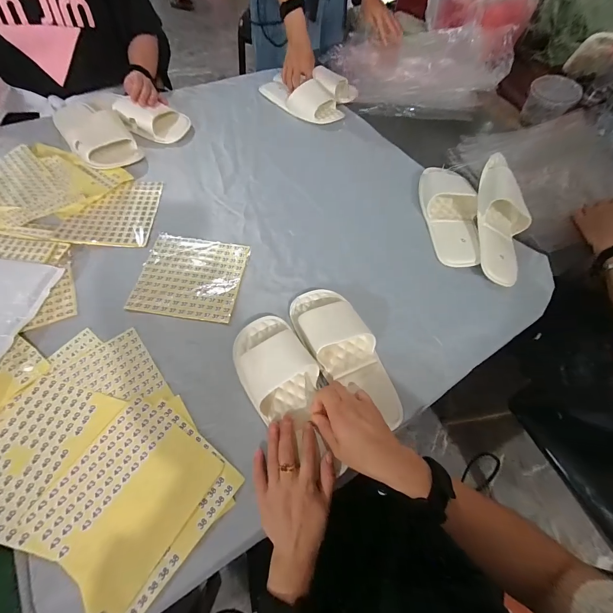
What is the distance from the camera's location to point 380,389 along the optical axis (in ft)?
1.346

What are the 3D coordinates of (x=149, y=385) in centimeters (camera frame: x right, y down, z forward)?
(-22.3, 11.1, 40.8)

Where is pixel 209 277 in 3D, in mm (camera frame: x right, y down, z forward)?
(-166, -50, 495)

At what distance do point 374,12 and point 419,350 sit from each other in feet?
3.529

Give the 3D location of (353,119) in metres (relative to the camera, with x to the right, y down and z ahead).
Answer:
(0.122, -0.491, 0.756)

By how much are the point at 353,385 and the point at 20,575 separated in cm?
42.3

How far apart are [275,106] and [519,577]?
980mm

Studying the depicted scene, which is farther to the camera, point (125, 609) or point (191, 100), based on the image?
point (191, 100)

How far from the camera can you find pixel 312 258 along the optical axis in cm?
52.7

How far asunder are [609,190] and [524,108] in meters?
0.333

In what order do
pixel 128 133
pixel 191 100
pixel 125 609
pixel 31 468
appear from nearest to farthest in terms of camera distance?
pixel 125 609 < pixel 31 468 < pixel 128 133 < pixel 191 100

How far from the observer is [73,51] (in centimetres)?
69.3

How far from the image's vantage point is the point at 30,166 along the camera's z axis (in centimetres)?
58.7

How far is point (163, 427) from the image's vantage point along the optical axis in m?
0.383

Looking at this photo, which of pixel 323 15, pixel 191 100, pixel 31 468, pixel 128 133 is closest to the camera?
pixel 31 468

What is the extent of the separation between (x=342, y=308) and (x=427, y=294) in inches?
6.64

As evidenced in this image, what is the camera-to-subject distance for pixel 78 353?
426 mm

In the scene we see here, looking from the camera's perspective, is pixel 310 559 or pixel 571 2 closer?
pixel 310 559

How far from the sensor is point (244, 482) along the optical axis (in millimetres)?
358

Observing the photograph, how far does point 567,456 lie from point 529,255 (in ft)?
1.636

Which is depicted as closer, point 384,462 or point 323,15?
point 384,462

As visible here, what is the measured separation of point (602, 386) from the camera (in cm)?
57.6

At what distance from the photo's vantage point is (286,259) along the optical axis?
52.4 cm
